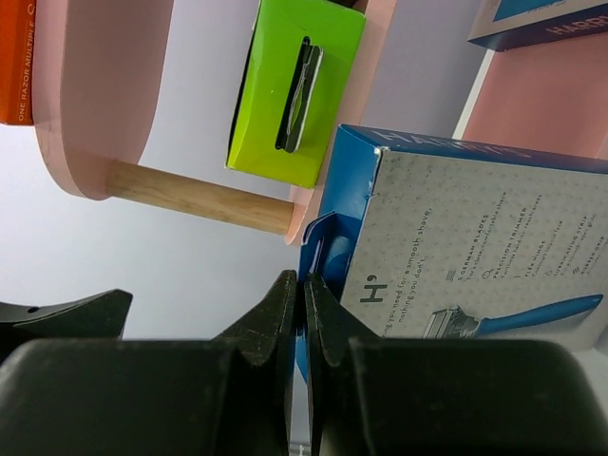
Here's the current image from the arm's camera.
### Compute the depth of pixel (x=128, y=211) in camera coordinates.
54.4 cm

### Which is closer: pixel (x=264, y=321), pixel (x=420, y=163)?
pixel (x=264, y=321)

### Tell me how far into the scene pixel (x=509, y=296) sits, measured from the camera.
17.2 cm

### Can you see whether pixel (x=267, y=332) or pixel (x=519, y=222) is farther from the camera?
pixel (x=519, y=222)

### Compute the depth of pixel (x=114, y=336) in camera coordinates.
25.8 cm

### What's the 3D distance pixel (x=519, y=222) to pixel (x=420, y=163)?
5.8 cm

### Compute the norm of the vector from pixel (x=128, y=211) to pixel (x=509, y=296).
51.4 cm

